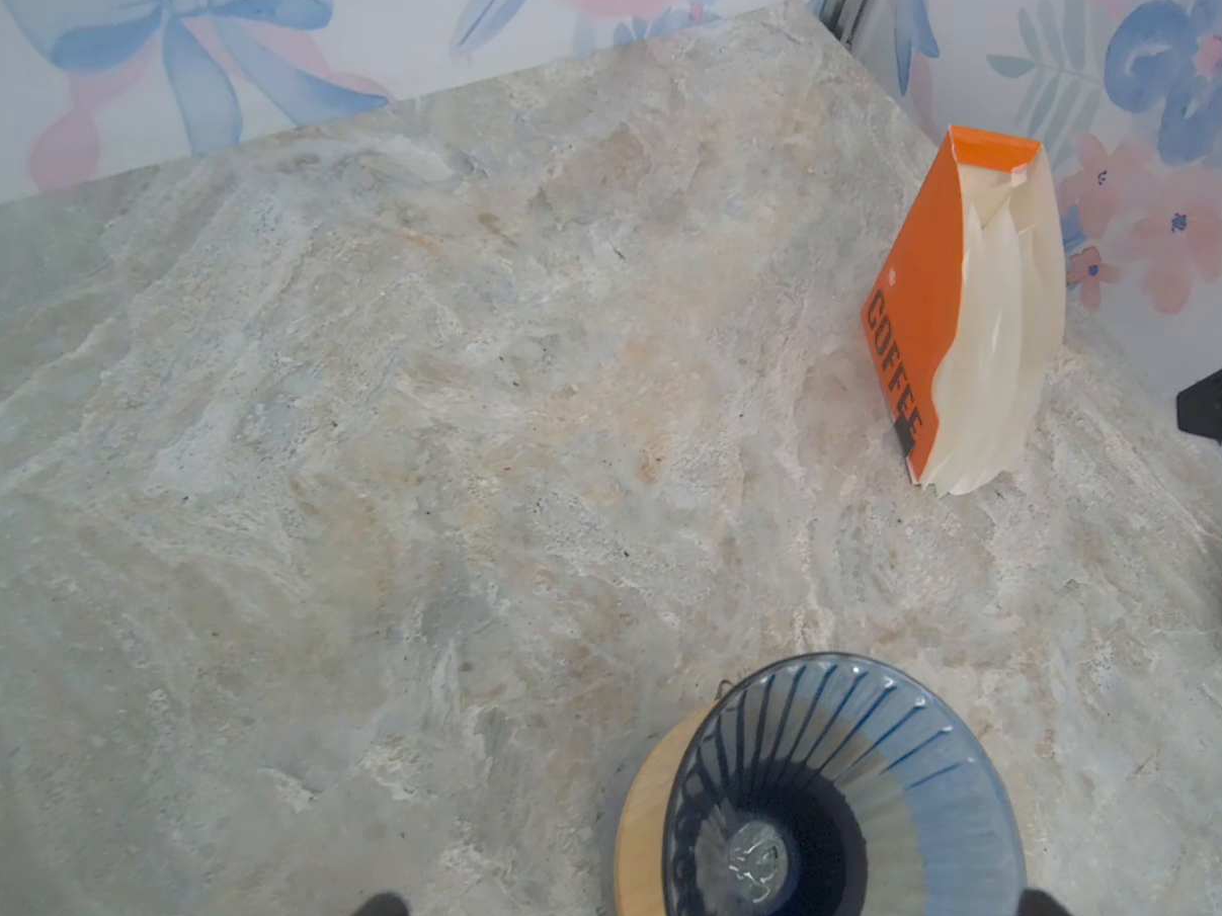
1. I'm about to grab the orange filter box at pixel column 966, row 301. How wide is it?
It's about 11.3 centimeters across.
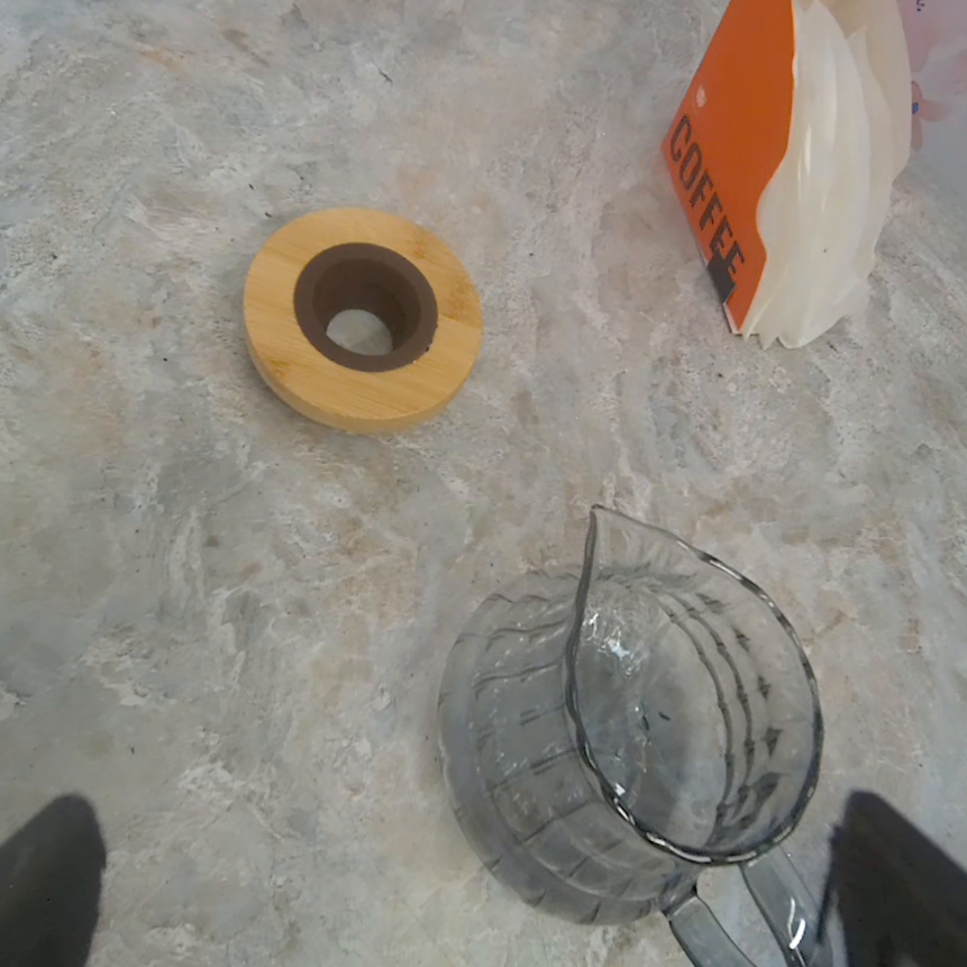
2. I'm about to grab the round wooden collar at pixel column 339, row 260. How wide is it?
It's about 9.8 centimeters across.
